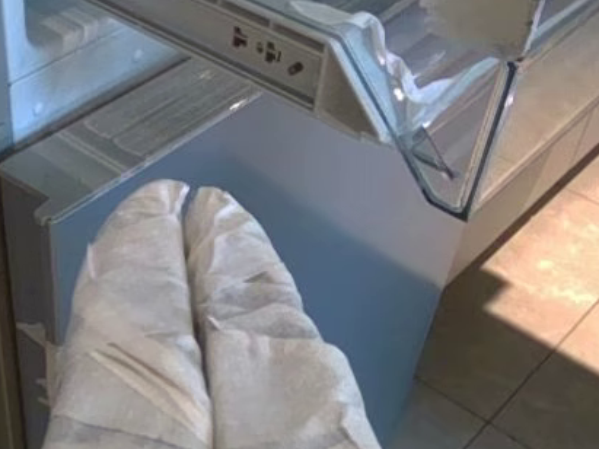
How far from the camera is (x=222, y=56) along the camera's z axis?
47.4 cm

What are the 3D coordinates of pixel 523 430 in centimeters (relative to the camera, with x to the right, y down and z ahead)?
(31.2, 29.8, 145.6)

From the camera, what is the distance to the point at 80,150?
20.68 inches

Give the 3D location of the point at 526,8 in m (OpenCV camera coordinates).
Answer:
(0.077, -0.076, 0.364)

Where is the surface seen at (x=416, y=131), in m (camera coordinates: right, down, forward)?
(0.048, -0.040, 0.438)

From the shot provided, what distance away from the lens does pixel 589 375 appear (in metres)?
1.556

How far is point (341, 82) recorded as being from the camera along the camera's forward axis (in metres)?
0.432

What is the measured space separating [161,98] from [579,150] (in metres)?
1.359

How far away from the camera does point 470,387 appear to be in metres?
1.501

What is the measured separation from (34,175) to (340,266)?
39.8 centimetres

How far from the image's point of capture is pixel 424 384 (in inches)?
58.69

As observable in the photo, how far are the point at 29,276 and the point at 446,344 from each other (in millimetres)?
1116

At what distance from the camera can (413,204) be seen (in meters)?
0.943

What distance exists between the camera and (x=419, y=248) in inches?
40.52

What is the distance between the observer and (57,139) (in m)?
0.527
